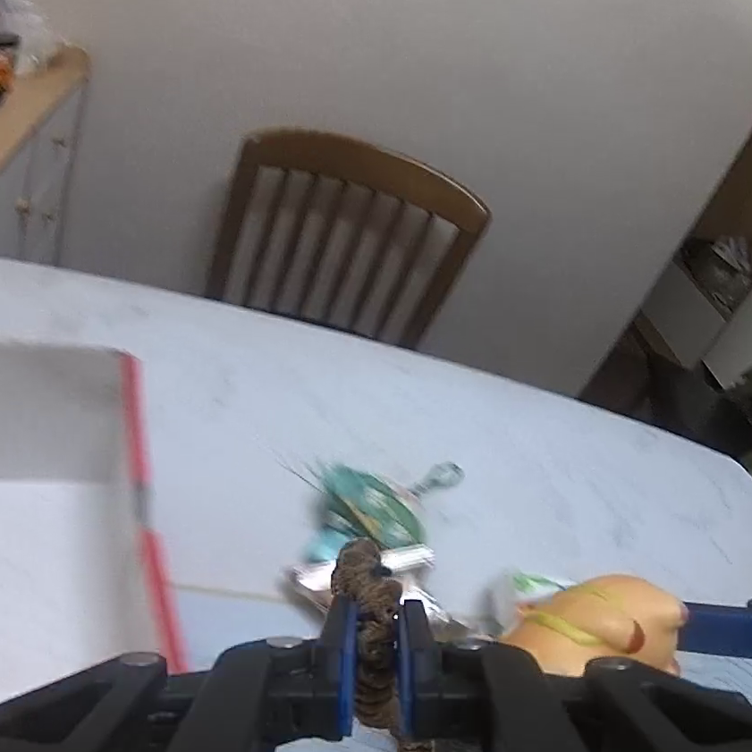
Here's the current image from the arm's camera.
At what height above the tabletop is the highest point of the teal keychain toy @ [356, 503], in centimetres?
4.3

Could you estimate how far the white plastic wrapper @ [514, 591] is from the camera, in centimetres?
41.6

